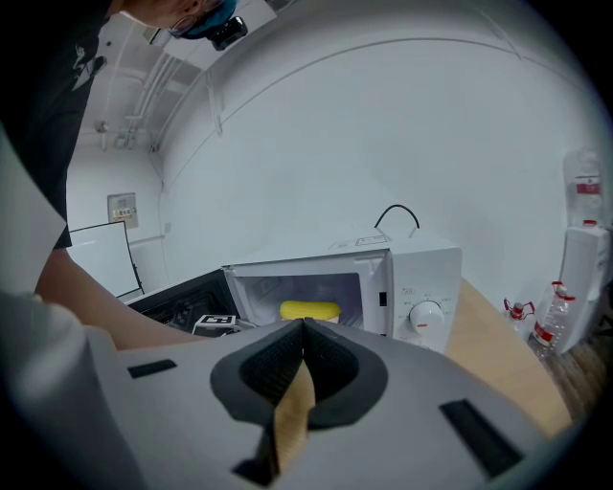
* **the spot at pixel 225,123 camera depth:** 85.3 cm
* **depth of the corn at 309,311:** 30.2 cm
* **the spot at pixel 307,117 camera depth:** 62.8 cm
